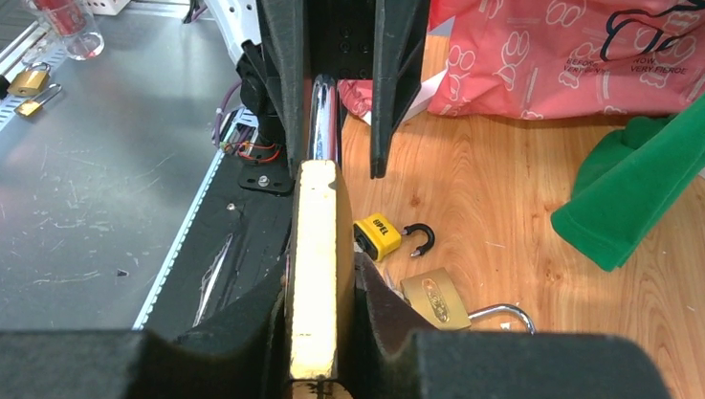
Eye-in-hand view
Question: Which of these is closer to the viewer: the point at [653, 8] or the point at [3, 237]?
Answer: the point at [653, 8]

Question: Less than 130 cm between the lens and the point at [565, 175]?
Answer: yes

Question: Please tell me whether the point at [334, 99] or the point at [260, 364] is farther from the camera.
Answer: the point at [334, 99]

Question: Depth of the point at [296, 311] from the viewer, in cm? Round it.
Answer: 8 cm

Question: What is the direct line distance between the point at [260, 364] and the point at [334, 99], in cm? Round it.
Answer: 8 cm

